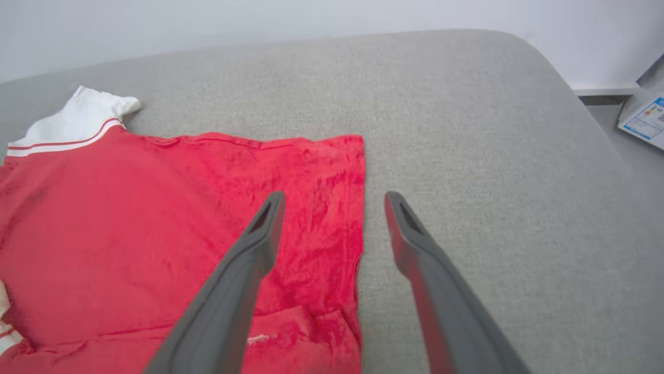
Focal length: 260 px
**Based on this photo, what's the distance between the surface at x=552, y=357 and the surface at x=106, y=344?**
33.6 cm

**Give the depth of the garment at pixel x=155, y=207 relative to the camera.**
24.2 cm

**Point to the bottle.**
I can't spot any bottle.

